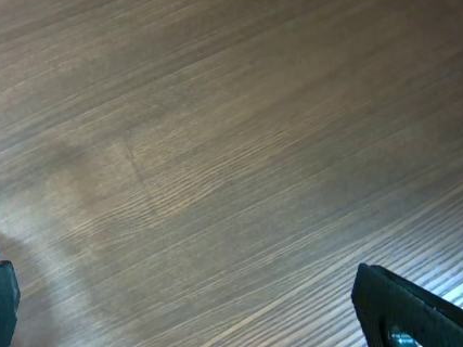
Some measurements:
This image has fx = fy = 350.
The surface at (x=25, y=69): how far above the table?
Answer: 0.0 centimeters.
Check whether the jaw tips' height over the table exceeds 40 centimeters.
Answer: No.
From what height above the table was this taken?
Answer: 36.4 centimeters.
